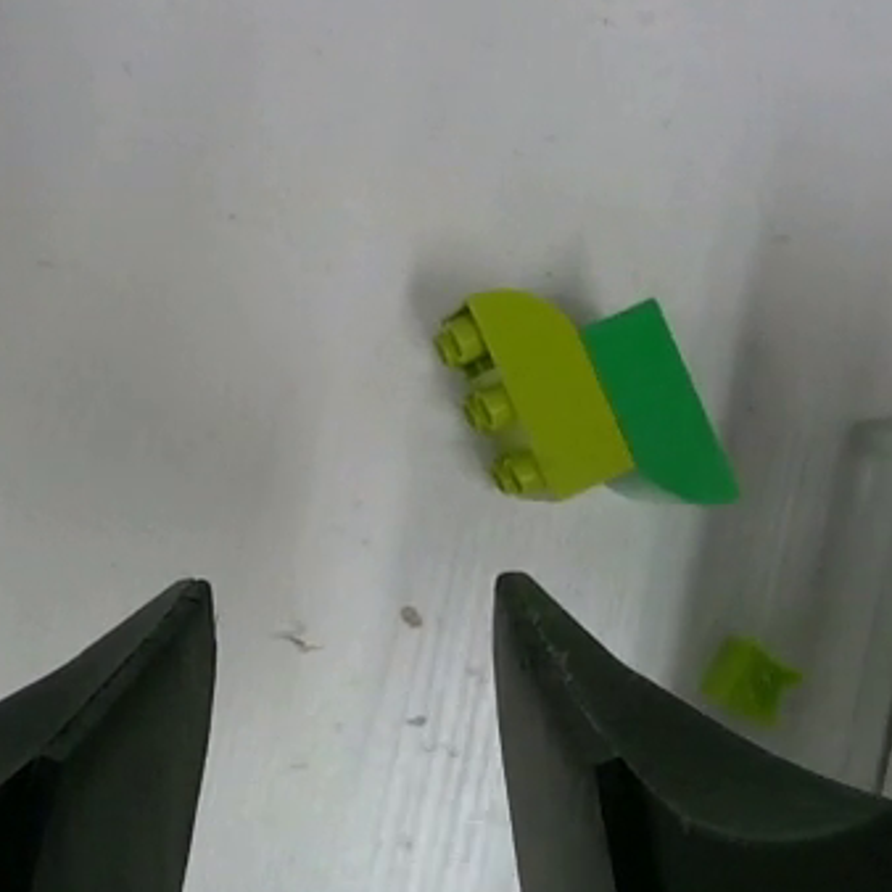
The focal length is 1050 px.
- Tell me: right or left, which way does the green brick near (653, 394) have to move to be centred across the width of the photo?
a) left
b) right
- a
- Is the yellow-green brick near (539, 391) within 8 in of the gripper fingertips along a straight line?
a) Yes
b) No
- a
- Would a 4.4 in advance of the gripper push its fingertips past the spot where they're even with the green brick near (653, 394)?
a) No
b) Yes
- b
